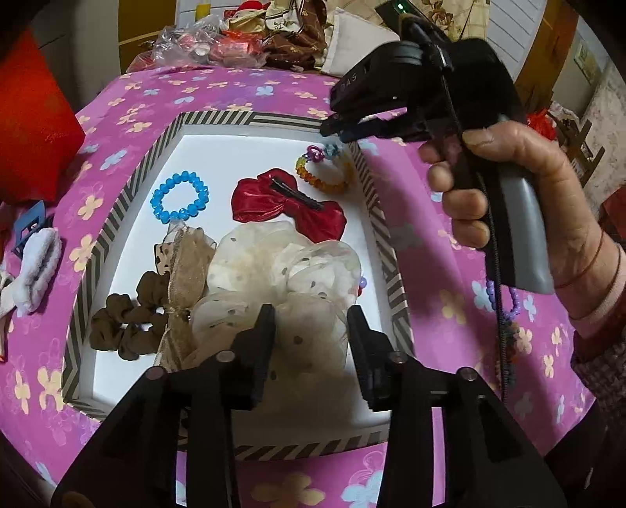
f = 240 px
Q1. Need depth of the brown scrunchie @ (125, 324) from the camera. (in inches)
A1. 4.9 inches

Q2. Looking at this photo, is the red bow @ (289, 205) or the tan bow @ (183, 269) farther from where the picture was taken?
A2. the red bow

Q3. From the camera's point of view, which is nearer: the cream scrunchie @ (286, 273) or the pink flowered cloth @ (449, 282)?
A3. the cream scrunchie

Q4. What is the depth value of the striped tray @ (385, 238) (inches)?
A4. 7.3 inches

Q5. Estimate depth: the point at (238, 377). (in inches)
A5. 2.8 inches

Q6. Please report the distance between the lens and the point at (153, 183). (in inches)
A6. 8.4 inches

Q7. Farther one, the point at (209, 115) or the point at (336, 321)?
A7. the point at (209, 115)

